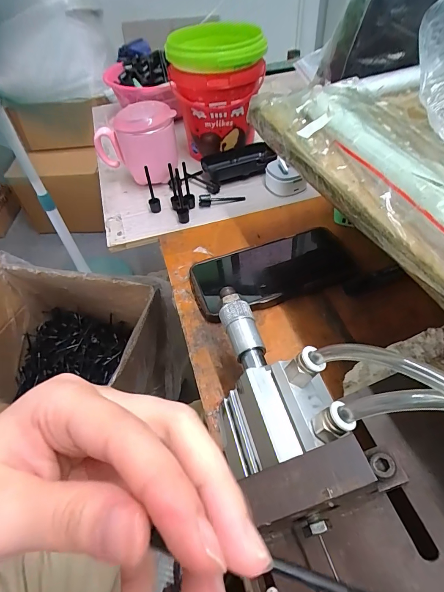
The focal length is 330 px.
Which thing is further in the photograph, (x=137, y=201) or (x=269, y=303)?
(x=137, y=201)

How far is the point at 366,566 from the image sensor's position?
172 millimetres

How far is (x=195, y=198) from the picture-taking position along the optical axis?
1.463 feet

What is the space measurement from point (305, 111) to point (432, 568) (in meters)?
0.300

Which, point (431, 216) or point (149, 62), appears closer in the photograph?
point (431, 216)

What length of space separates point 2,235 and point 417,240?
1934 mm

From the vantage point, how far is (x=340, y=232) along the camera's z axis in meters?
0.394

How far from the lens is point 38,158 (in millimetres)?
1542

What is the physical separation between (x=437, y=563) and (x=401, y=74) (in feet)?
1.160

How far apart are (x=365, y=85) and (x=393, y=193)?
151 millimetres

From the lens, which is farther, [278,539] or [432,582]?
[278,539]

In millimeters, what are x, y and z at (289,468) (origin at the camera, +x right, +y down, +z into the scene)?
(30, 76, 147)

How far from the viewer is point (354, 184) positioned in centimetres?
21.0

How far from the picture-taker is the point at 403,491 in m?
0.183

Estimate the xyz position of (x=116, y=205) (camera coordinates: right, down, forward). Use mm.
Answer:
(-151, -128, 475)

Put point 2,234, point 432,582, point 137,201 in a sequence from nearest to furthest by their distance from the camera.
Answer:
point 432,582, point 137,201, point 2,234

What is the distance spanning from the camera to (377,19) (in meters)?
0.338

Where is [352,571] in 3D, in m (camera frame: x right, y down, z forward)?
(0.068, 0.144, 0.174)

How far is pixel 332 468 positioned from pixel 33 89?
2138 millimetres

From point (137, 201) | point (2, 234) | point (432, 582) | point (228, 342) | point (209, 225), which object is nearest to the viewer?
point (432, 582)

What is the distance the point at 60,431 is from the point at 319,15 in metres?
1.924

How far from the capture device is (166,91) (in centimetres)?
56.5

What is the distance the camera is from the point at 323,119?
0.252 meters
